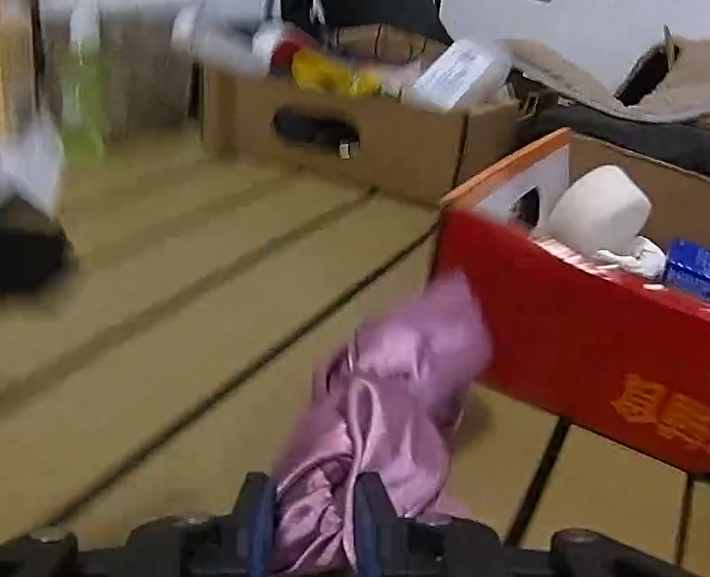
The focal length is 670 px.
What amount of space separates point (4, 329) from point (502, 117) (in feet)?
1.25

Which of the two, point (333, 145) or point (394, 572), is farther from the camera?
point (333, 145)

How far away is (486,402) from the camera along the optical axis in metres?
0.27

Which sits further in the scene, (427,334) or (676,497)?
(676,497)

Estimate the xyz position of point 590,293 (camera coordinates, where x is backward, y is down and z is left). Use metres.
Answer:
(-0.240, 0.001, -0.087)

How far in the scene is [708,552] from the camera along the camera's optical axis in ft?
0.68

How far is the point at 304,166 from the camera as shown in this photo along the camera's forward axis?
497 millimetres

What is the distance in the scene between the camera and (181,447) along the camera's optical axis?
0.22 m

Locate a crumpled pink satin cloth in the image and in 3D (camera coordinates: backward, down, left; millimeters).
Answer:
(383, 392), at (-161, 25, -7)

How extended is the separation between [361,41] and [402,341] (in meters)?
0.56

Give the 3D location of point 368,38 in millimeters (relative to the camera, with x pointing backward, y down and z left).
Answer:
(-699, -272, -17)

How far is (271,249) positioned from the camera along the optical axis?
372mm

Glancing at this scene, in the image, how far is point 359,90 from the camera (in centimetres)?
47.1

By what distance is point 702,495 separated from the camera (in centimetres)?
23.4

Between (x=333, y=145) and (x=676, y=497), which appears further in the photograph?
(x=333, y=145)

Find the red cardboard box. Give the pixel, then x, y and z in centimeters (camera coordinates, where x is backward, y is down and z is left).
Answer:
(672, 366), at (-23.1, 2.7, -11.9)

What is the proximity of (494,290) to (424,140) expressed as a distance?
212 millimetres

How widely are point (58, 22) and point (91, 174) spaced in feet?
0.46

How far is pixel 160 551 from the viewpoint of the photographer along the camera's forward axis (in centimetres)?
8.5
